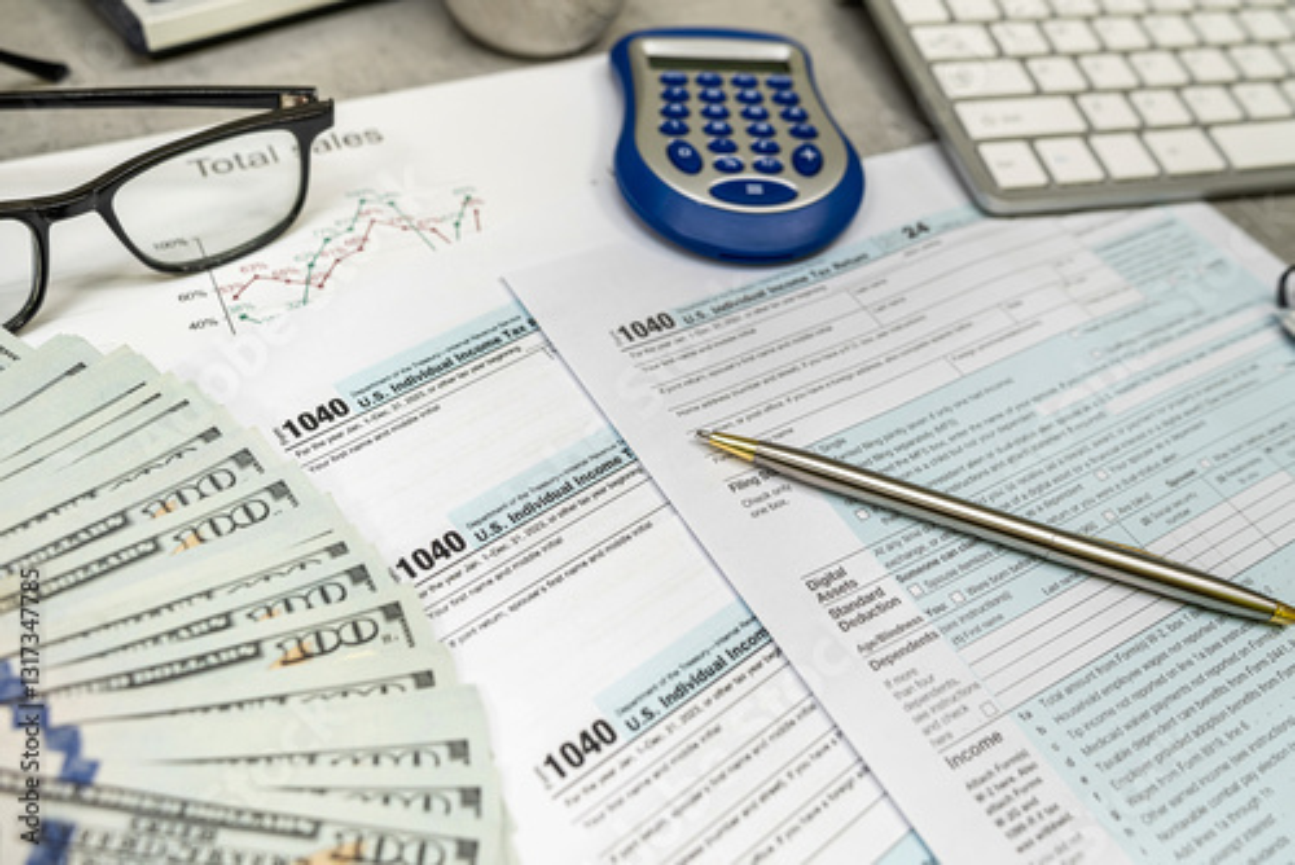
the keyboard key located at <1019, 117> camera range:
55.5cm
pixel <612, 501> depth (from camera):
45.9cm
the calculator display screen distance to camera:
54.6cm
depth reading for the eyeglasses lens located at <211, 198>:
49.8cm
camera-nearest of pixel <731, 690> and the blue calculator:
Pixel <731, 690>
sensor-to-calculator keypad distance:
52.3cm
